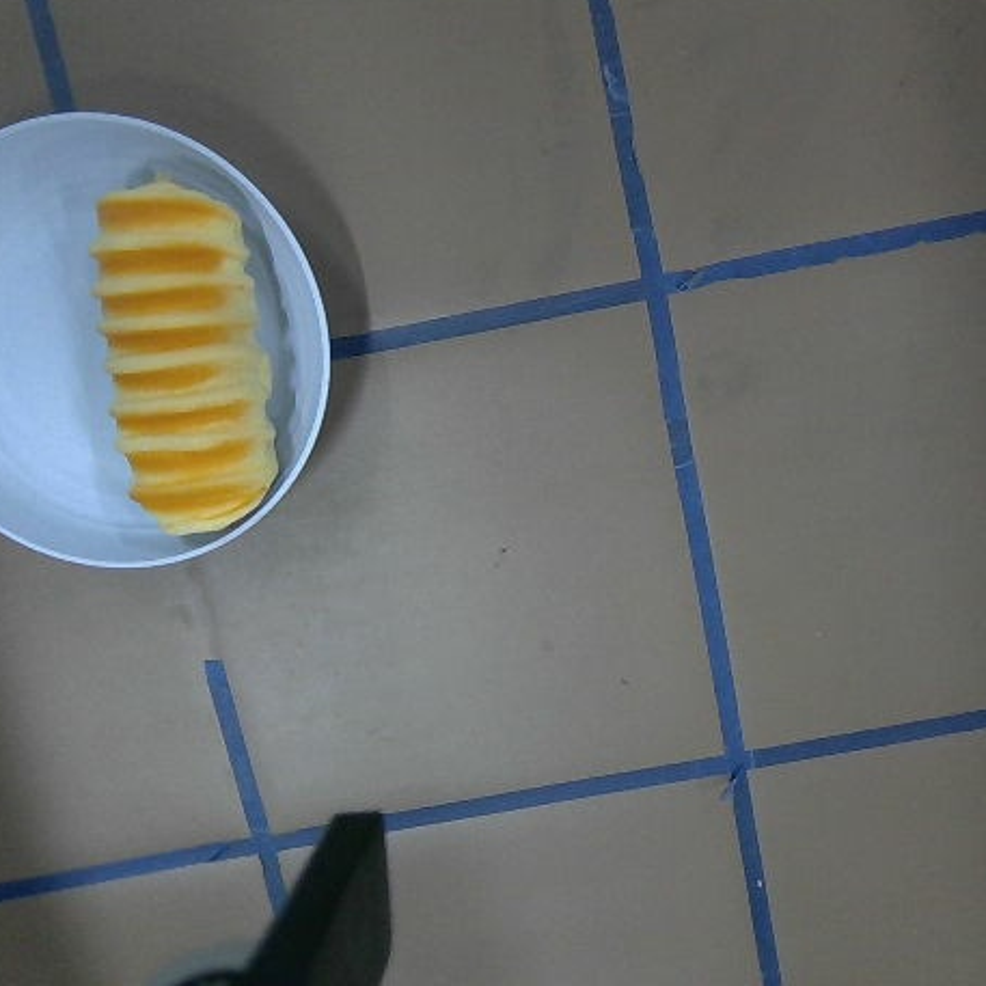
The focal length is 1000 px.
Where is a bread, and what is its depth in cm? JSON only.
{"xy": [186, 361], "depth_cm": 42.5}
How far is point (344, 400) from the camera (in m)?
0.471
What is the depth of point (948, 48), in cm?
44.0
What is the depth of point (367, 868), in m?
0.135
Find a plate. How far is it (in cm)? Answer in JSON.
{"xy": [14, 387], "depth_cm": 46.7}
